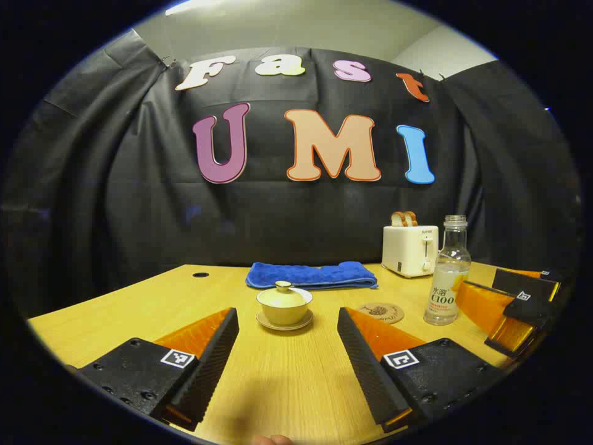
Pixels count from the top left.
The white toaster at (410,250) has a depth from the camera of 0.465m.
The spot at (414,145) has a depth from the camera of 0.672m.
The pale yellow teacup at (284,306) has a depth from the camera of 0.249m.
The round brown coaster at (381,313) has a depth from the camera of 0.289m.
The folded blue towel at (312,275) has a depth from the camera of 0.467m.
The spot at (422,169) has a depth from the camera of 0.672m.
